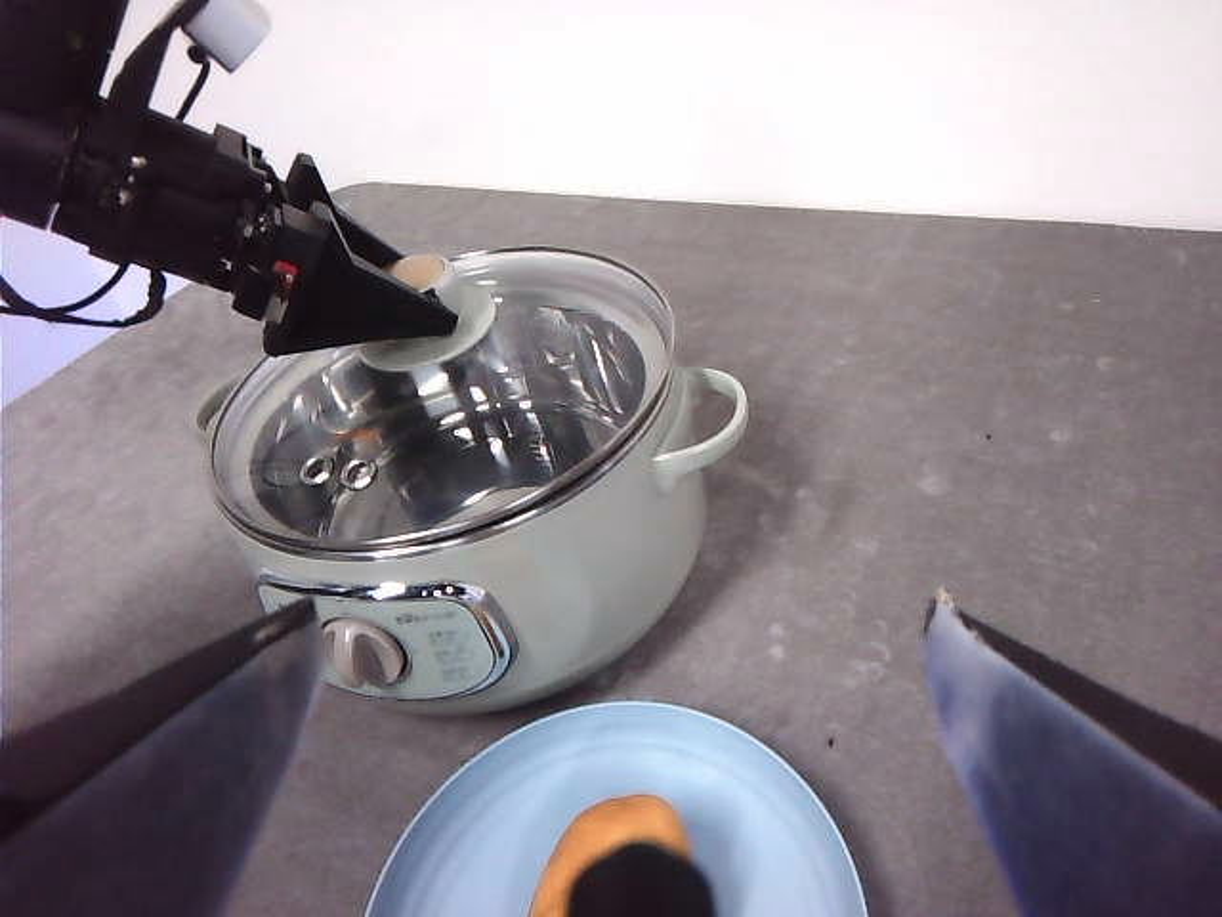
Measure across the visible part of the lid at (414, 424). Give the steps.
Real span ≈ 22.8 cm
Opposite edges: (240, 526), (651, 286)
Span in pixels = √((651 - 240)² + (526 - 286)²) = 476 px
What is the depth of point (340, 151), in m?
1.011
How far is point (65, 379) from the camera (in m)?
0.785
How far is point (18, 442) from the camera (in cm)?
71.7
